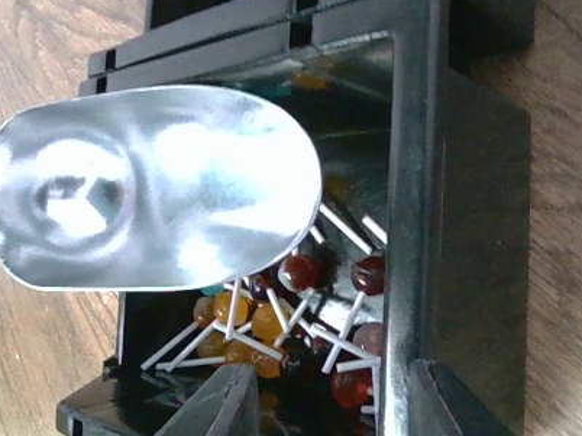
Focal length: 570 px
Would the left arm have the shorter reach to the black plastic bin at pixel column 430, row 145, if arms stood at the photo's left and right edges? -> no
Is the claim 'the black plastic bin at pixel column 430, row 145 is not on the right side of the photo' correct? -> no
